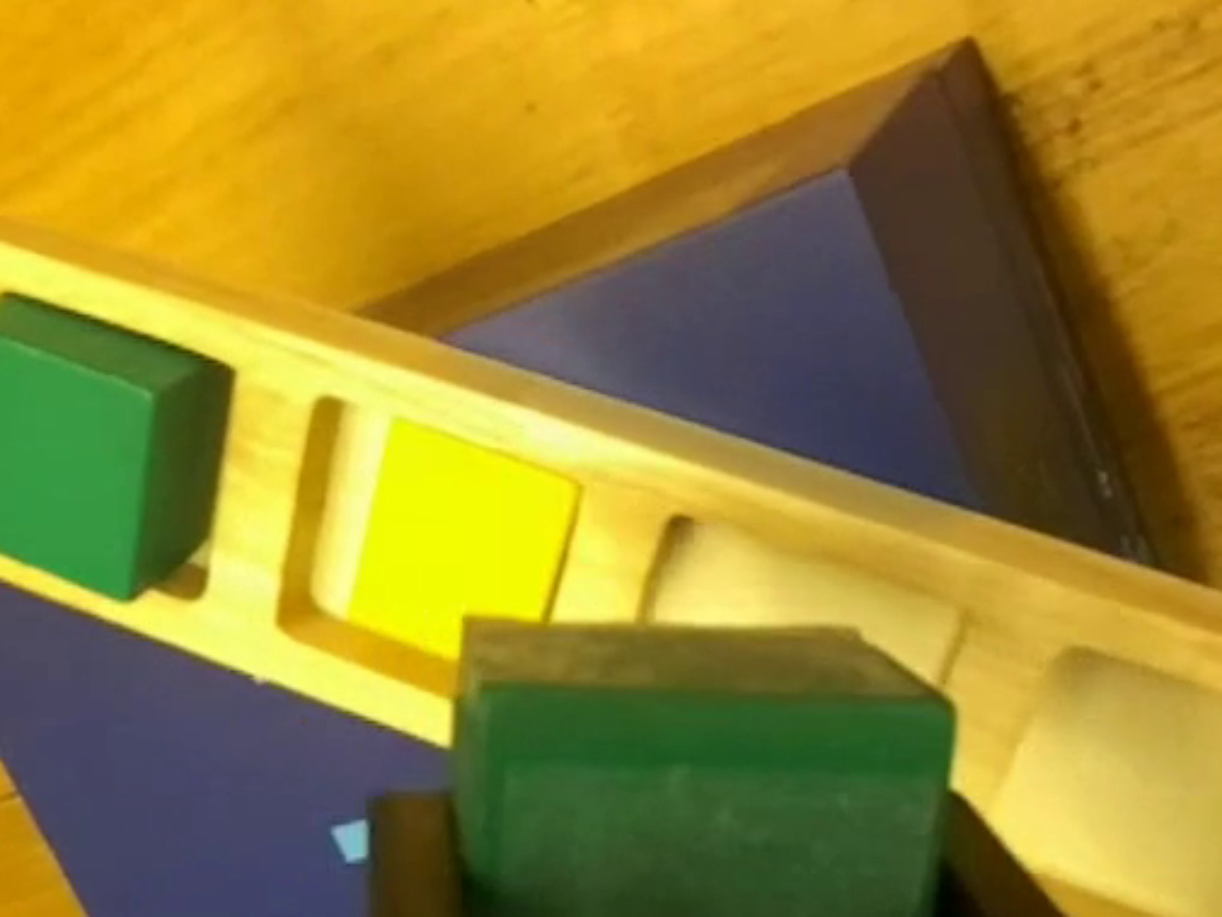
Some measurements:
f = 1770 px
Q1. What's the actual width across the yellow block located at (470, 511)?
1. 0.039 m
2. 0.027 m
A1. 2

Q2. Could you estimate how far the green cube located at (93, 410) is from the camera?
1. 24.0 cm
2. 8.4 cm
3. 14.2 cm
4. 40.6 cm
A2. 1

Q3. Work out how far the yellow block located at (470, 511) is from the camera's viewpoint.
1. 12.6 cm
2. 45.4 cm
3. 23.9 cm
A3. 3

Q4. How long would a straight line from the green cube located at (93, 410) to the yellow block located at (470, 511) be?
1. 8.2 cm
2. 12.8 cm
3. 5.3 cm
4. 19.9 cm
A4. 3

